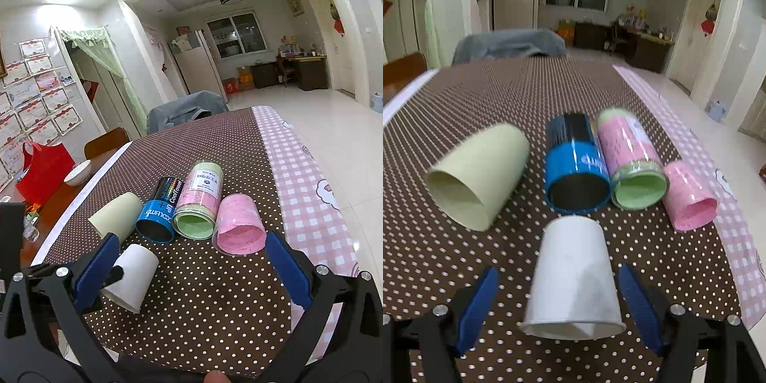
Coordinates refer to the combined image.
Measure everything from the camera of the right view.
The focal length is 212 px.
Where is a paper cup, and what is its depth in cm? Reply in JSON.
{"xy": [572, 278], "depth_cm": 13.1}
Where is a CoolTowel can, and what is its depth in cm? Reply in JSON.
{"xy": [576, 165], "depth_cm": 18.4}
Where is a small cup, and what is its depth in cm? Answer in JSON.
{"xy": [689, 196], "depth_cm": 19.3}
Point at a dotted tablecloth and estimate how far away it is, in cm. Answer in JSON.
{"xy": [400, 257], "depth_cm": 18.1}
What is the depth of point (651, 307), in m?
0.077
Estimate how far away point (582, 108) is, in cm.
36.5
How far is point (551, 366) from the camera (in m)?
0.142
